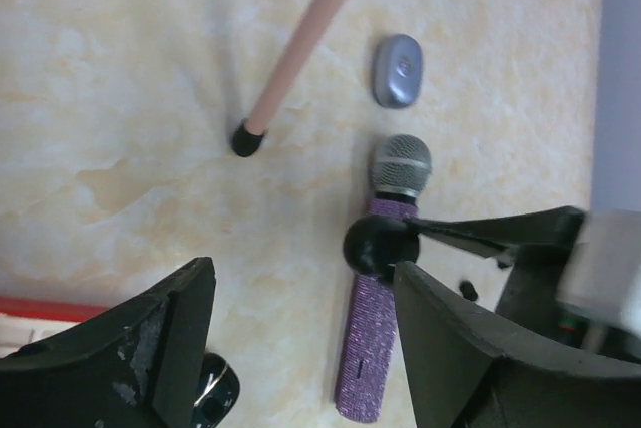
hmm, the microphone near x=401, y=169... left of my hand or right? right
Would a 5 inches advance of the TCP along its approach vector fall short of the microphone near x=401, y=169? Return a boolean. true
